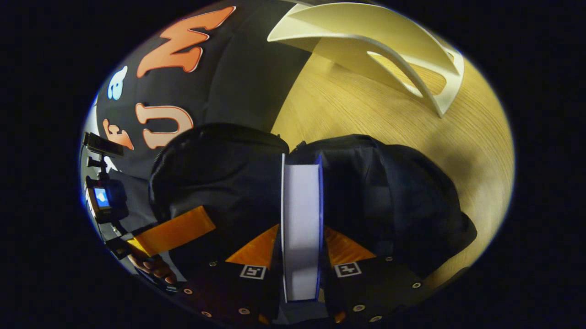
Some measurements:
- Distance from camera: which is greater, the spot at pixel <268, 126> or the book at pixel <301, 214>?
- the spot at pixel <268, 126>
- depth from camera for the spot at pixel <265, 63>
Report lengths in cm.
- 38.7 cm
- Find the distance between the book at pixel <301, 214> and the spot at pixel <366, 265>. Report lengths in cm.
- 7.3 cm
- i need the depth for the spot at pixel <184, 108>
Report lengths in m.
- 0.439 m
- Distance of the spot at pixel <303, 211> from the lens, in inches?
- 4.8 in
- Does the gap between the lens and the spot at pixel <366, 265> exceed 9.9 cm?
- no
